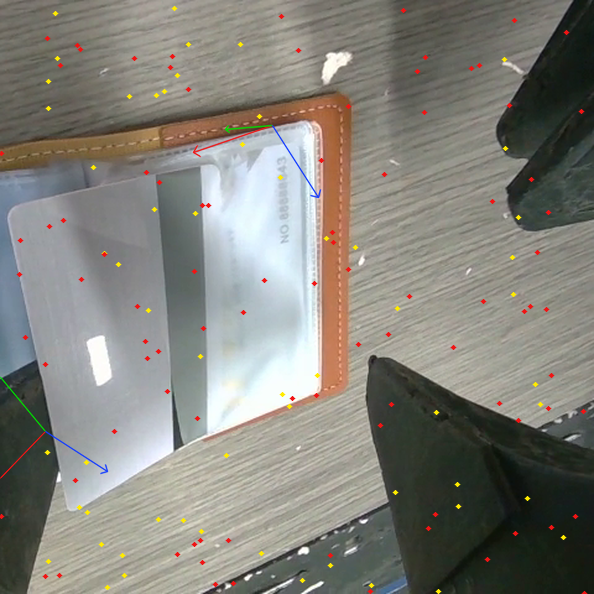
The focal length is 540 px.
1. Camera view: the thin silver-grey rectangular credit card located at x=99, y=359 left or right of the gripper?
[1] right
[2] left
2
